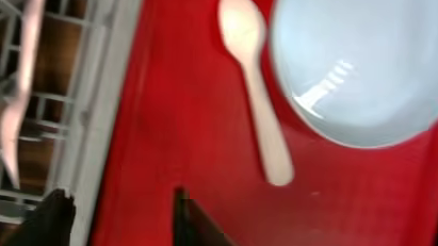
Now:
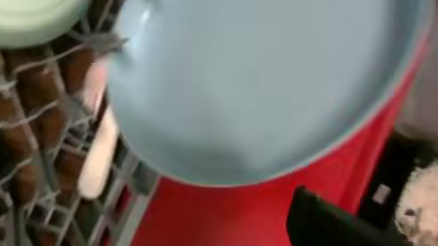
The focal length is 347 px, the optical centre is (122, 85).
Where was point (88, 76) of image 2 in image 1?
[1, 128]
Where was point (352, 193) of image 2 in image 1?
[427, 196]
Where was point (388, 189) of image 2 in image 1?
out of view
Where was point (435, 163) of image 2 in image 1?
out of view
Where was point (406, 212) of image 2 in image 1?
out of view
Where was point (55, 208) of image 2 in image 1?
out of view
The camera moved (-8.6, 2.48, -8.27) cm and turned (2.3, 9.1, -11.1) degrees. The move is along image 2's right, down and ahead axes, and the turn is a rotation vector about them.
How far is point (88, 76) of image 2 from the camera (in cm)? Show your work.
Match in image 1: (1, 128)
Lens distortion: small
Corrected for the turn = (1, 128) rotated by (-2.3, -9.1, 11.1) degrees = (-74, 114)
Disparity in x = -74 - 88 = -162 px
Pixels from centre = -74 - 122 = -196 px
Depth = (focal length * move right - pixels from centre * move ahead) / disparity = (347 * (-8.6) - (-196) * (-8.27)) / (-162) = (-2984.2 - 1620.92) / (-162) = -4605.12 / (-162) = 28.4 cm
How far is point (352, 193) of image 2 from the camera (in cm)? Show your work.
Match in image 1: (427, 196)
Lens distortion: too large to triangulate
Estimated depth ~ 42.0 cm
